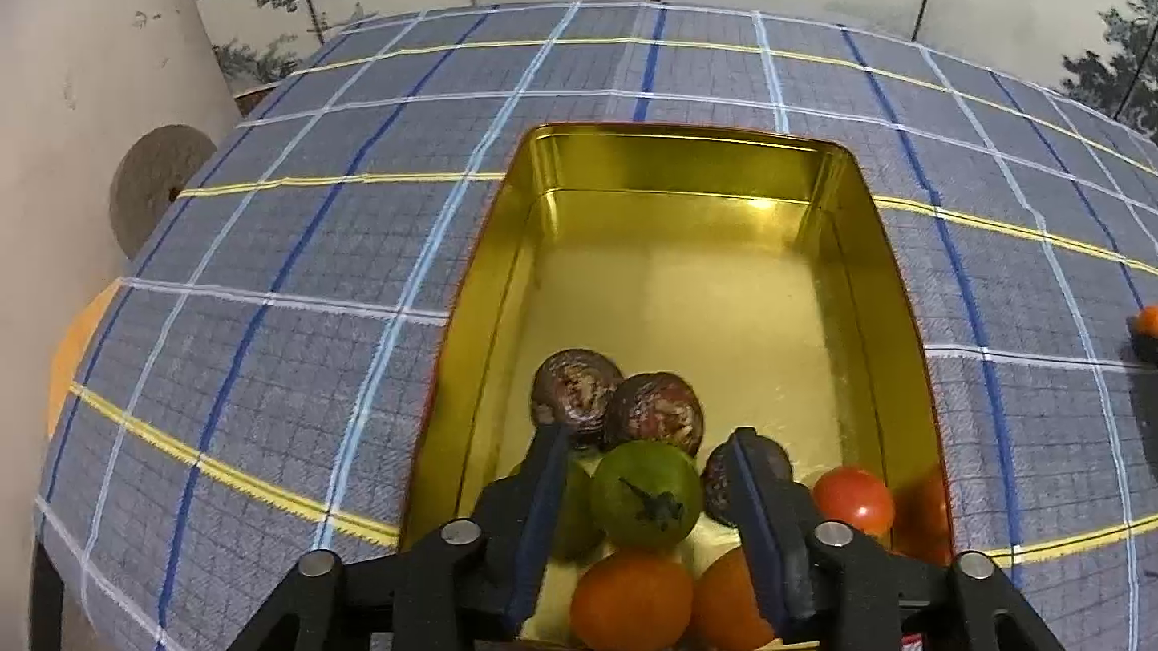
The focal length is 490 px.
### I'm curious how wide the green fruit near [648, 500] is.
1.3 inches wide.

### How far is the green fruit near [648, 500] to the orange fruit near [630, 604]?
I'd say 1.3 inches.

